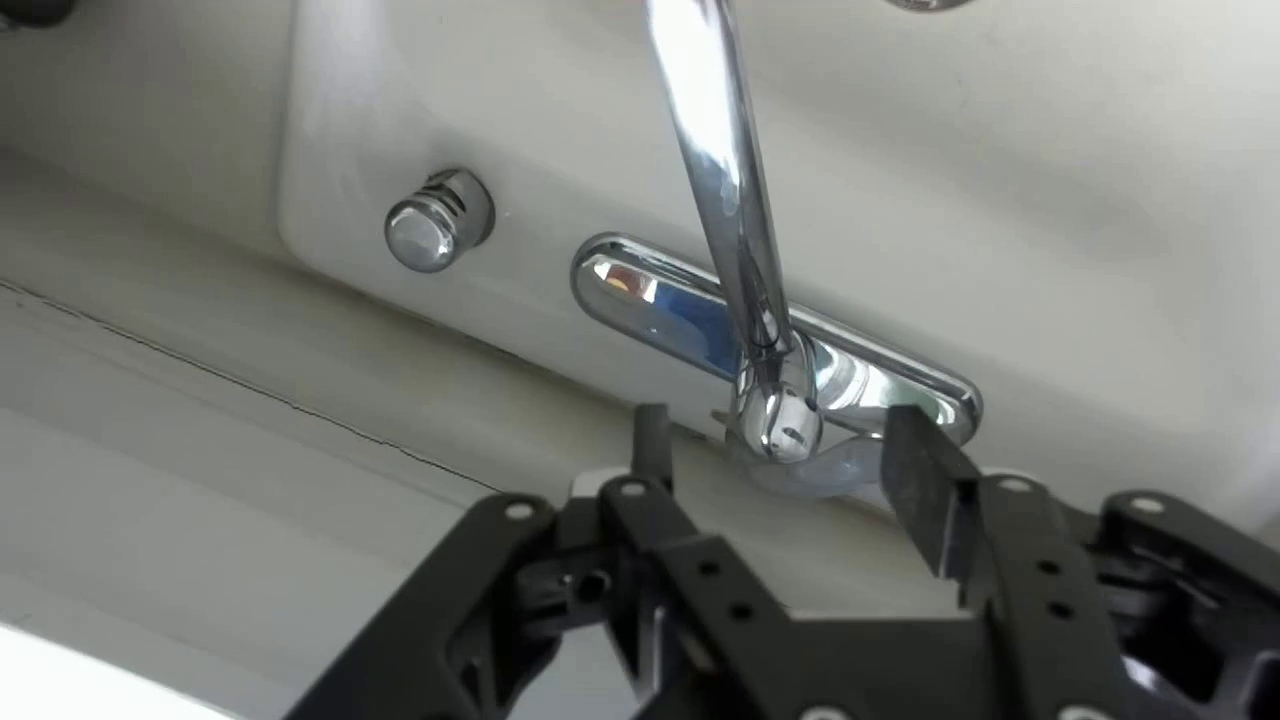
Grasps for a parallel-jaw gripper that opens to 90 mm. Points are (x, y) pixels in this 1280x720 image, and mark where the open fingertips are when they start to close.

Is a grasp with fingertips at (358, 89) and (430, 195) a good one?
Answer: No

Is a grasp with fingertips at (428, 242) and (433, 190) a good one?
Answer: No

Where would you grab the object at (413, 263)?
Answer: [[411, 169], [478, 268]]

